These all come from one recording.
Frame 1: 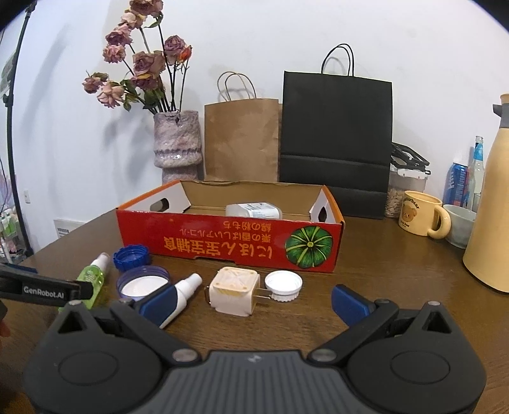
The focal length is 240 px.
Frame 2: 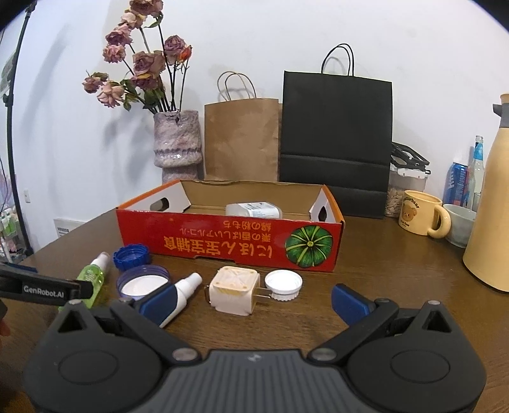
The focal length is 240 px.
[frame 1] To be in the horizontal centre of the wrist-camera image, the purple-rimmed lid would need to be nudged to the right.
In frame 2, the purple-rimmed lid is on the left.
